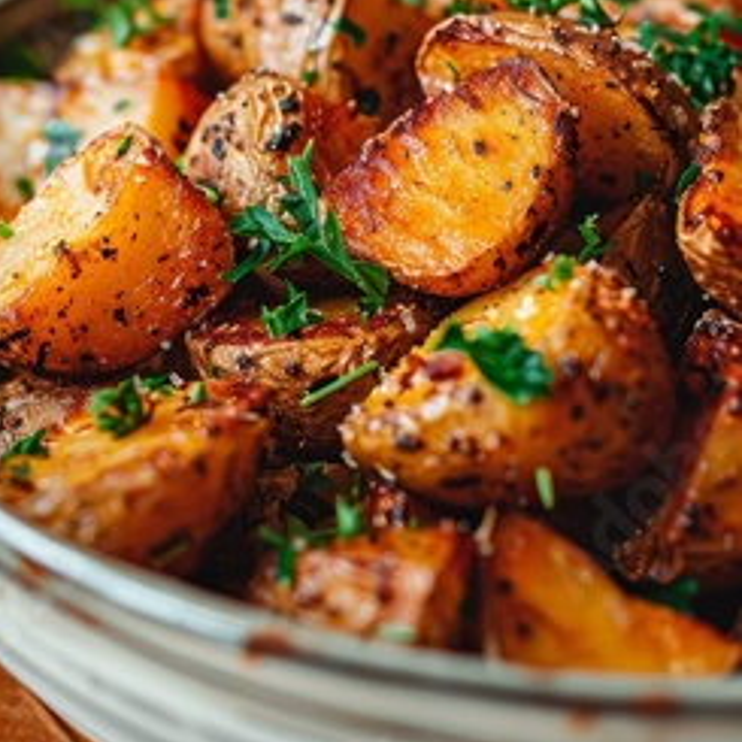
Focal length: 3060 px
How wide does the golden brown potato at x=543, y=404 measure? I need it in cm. 3.4
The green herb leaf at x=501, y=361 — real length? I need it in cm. 1.9
